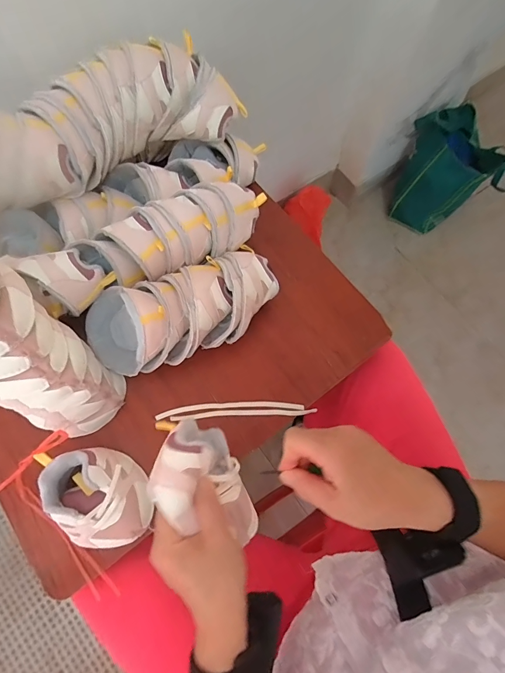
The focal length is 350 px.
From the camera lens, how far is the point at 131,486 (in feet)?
1.417

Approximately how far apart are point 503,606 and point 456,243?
1.209m

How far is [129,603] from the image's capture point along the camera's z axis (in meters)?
0.419

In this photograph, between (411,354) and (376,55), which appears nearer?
(376,55)

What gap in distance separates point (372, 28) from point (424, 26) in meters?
0.172

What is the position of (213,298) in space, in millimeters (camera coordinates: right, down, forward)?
(-51, -51, 459)

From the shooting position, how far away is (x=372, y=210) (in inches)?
49.98

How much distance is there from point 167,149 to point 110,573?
2.106ft

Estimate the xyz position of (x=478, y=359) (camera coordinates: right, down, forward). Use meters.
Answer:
(0.745, 0.076, 1.145)

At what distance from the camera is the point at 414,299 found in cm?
119.6

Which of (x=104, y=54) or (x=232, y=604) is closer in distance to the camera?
(x=232, y=604)

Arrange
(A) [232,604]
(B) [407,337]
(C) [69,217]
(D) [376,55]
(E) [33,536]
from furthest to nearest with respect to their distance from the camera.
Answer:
(B) [407,337] > (D) [376,55] > (C) [69,217] > (E) [33,536] > (A) [232,604]

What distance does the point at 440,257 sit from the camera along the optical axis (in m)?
1.187

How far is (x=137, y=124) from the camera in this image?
0.481 meters

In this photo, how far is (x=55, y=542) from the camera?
1.407ft

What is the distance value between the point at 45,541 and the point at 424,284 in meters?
1.226

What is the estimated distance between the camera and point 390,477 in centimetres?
28.3

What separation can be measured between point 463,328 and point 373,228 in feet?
1.506

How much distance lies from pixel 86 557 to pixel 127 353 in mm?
257

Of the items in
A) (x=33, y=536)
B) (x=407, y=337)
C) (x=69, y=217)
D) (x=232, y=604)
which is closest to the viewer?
(x=232, y=604)

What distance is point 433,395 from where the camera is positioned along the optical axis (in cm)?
118.6

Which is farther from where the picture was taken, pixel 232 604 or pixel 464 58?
pixel 464 58

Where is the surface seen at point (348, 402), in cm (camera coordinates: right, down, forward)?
(15.6, 10.7, 56.6)
